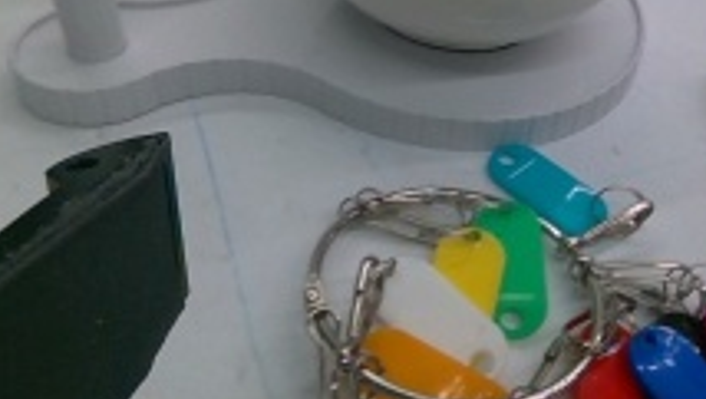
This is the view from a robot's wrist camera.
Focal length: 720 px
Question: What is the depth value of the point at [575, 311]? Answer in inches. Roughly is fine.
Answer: It's roughly 8 in from the lens.

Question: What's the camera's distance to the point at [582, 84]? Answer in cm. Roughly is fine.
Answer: I'd estimate 27 cm.

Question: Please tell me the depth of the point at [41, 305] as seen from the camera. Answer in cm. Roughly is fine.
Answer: Depth: 7 cm.

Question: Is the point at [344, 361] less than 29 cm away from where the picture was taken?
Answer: Yes

